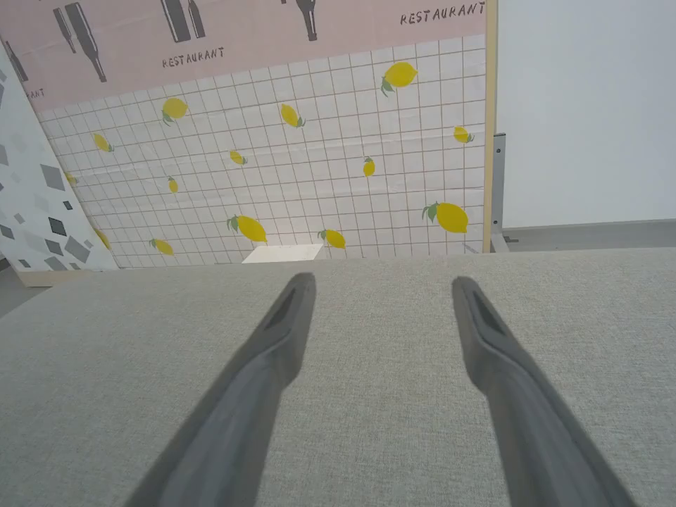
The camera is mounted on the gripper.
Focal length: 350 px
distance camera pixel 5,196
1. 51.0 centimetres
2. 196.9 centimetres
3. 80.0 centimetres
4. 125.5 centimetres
4. 125.5 centimetres
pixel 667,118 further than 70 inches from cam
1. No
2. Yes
1. No
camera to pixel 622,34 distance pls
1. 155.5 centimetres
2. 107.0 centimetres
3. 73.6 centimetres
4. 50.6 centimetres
3. 73.6 centimetres
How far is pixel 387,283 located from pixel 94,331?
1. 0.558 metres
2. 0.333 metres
2. 0.333 metres
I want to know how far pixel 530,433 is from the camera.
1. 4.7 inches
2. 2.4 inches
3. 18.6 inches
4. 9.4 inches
2. 2.4 inches
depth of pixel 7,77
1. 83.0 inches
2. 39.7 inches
2. 39.7 inches
